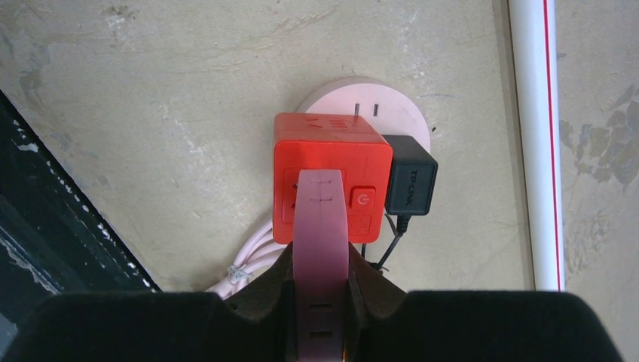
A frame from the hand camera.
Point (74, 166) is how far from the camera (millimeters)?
Its depth is about 229 millimeters.
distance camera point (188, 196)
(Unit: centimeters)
The depth is 25.1 centimeters.
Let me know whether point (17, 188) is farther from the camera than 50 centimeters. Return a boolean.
false
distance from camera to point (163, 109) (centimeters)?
Estimated at 22.2 centimeters.
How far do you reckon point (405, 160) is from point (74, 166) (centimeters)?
Roughly 22.7 centimeters.
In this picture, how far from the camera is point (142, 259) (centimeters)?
Depth: 26.8 centimeters.
